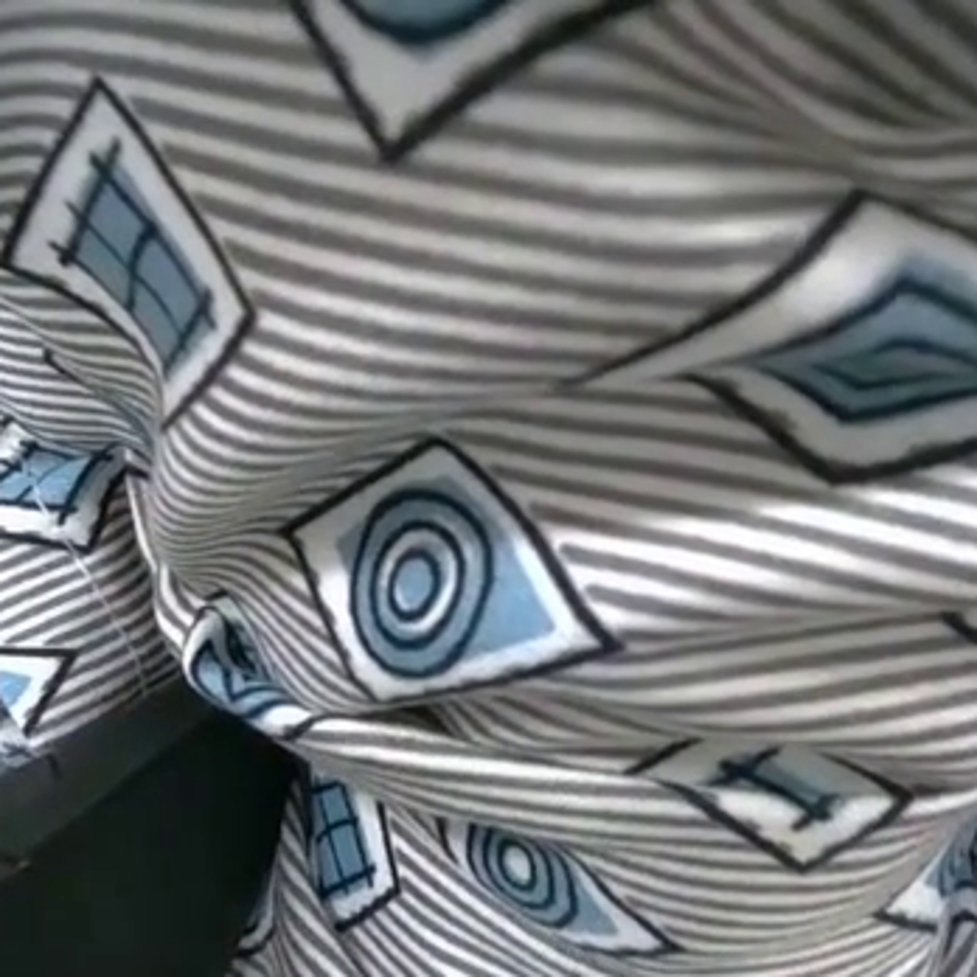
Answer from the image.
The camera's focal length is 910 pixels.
Input: Give the distance from the end effector fingertips to the garment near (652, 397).
Output: 59 mm
